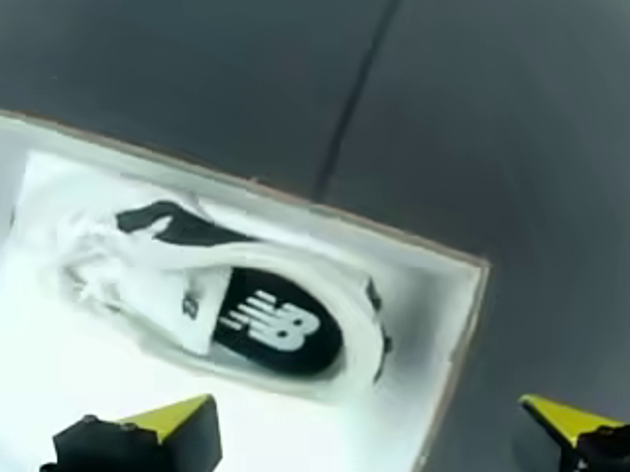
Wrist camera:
Query: Please report the distance between the lens and the point at (x=85, y=12). Tell me briefly.
Result: 32.1 centimeters from the camera.
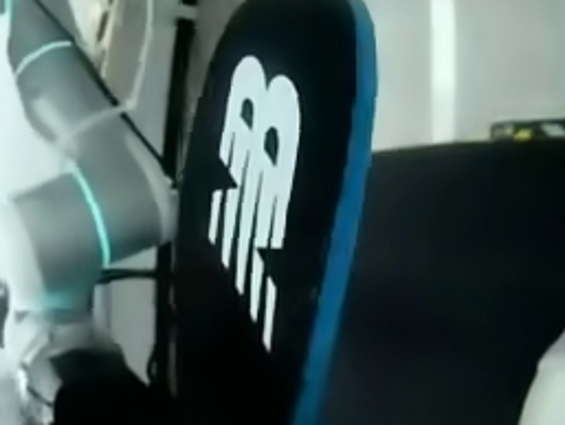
Query: Please report the distance between the lens and the point at (x=135, y=60). Tell me briefly.
Result: 303.1 centimeters from the camera.
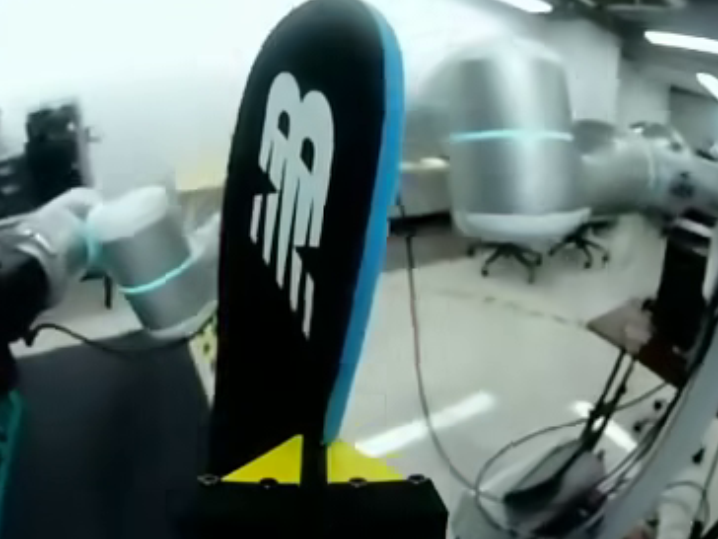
Query: Please report the distance between the lens and the point at (x=649, y=105). Tell me briefly.
Result: 442.2 centimeters from the camera.
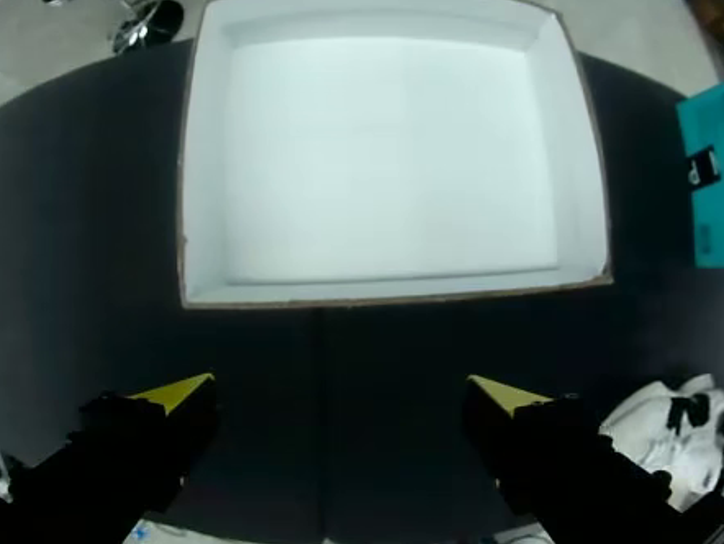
Query: Please report the distance between the lens and the point at (x=444, y=241). Tell me briefly.
Result: 35.3 centimeters from the camera.
